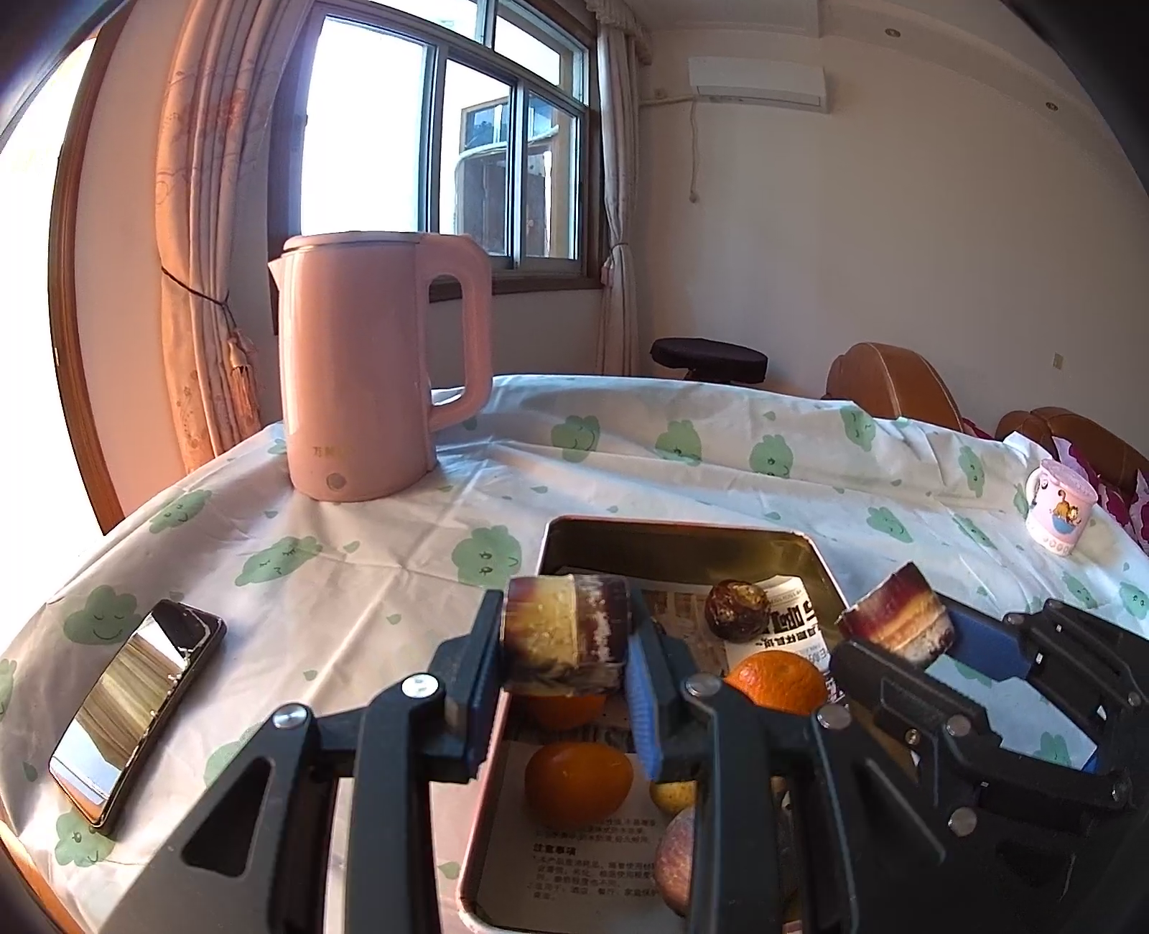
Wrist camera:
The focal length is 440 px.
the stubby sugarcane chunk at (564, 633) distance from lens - 9.6 cm.
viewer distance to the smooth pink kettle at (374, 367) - 30.4 cm.
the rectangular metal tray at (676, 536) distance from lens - 23.4 cm.
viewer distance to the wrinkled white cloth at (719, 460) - 39.2 cm.
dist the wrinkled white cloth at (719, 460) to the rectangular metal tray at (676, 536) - 18.6 cm.
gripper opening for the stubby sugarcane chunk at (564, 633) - 2.9 cm.
